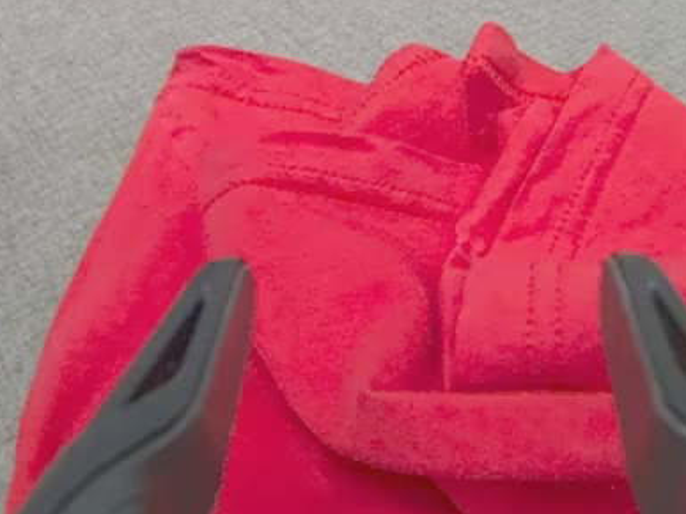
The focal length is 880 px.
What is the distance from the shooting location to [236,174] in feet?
0.674

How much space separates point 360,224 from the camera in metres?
0.193

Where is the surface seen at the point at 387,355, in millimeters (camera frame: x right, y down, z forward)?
(8, 17, 161)

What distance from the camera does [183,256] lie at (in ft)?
0.647

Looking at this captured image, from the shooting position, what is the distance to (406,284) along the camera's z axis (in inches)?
6.85

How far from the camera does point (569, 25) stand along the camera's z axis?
281 millimetres

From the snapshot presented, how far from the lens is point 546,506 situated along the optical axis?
0.461 feet

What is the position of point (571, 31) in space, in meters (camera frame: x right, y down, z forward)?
(0.076, -0.074, 0.280)

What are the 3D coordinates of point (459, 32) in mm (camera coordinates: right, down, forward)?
(38, -72, 277)

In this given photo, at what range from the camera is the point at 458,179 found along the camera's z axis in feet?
0.672

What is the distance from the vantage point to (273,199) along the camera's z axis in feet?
0.647

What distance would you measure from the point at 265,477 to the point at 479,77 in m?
0.110

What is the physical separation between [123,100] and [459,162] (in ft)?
0.350

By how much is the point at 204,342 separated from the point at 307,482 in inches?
2.83

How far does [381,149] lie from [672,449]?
13.7 cm

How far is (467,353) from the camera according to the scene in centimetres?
15.3
